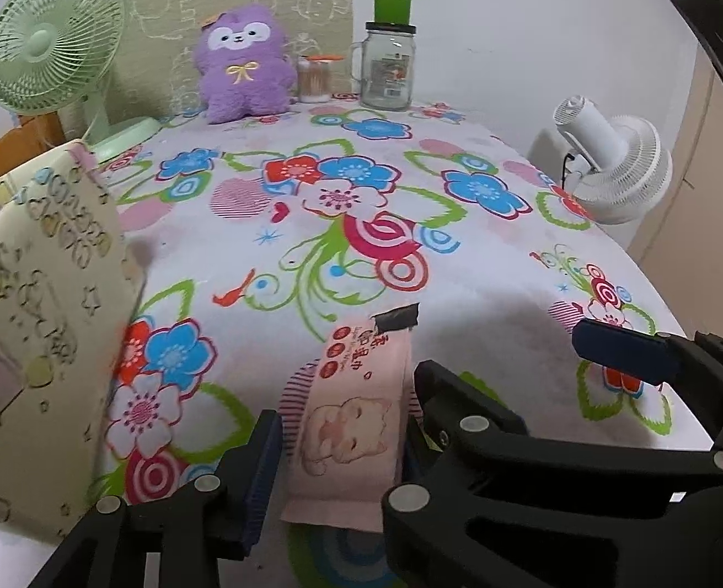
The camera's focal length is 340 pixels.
distance from camera to pixel (158,512)?
=> approx. 2.3 inches
Is the floral cloth @ (469,289) nearer than 3 inches to the camera or not?
=> no
Depth check: is pixel (346,177) in front of the pink pack @ (351,430) from the camera's point of view?
=> no
Quick one: pixel (401,231) nearer the lens than pixel (290,531)?
=> no
